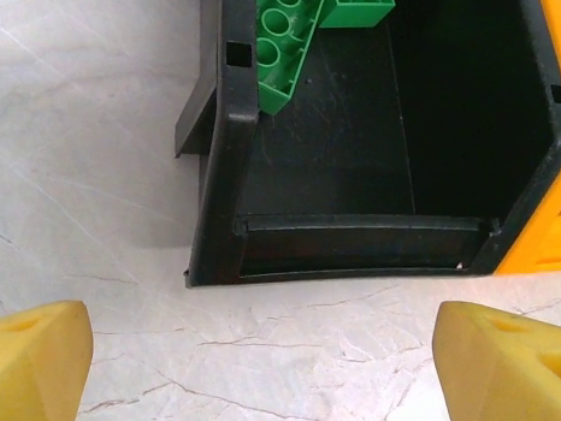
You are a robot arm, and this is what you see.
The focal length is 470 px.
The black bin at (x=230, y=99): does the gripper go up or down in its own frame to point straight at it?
It's up.
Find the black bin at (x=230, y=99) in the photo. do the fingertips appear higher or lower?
The fingertips are lower in the photo.
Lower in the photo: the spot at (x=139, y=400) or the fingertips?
In the photo, the spot at (x=139, y=400) appears lower than the fingertips.
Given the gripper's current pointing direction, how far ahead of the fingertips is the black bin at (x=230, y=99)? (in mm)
Close to 43 mm.
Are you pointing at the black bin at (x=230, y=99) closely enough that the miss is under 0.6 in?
no
